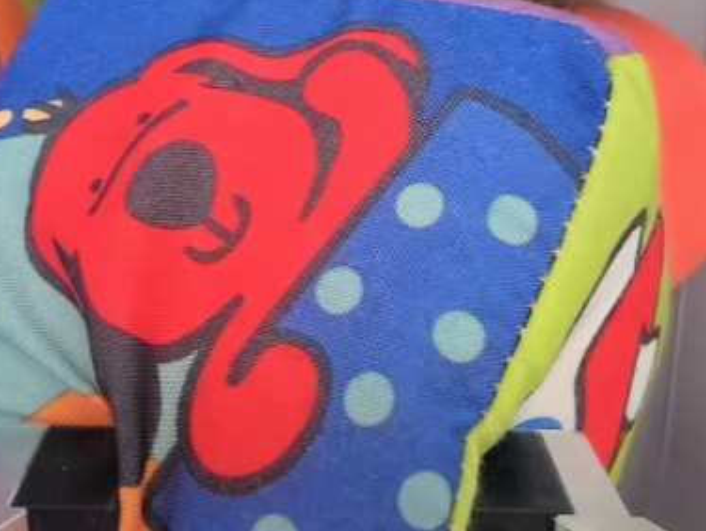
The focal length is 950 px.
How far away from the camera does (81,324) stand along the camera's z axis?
0.106 metres

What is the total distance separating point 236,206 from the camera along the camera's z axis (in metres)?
0.104

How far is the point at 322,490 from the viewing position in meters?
0.100

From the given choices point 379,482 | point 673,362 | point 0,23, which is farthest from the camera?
point 673,362

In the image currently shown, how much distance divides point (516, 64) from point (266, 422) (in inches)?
1.88

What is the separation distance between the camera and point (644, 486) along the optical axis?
9.28 inches

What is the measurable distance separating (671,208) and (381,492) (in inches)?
3.75

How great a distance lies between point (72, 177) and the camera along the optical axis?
0.354 feet

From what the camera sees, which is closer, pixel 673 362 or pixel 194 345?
pixel 194 345

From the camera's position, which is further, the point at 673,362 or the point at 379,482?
the point at 673,362

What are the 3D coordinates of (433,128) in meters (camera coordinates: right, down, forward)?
(0.009, -0.015, 0.104)

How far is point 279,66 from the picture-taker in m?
0.108

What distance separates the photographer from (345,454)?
99mm

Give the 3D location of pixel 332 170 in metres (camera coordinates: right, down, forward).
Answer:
(-0.002, -0.010, 0.104)

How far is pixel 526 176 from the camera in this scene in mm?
103

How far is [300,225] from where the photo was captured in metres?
0.103

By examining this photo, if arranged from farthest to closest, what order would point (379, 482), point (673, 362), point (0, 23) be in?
point (673, 362) → point (0, 23) → point (379, 482)

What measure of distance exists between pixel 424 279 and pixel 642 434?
0.150m

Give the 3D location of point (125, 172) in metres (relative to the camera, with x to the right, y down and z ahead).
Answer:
(-0.026, -0.011, 0.106)

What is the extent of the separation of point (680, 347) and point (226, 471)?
0.144 metres

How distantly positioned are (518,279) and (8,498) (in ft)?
0.187
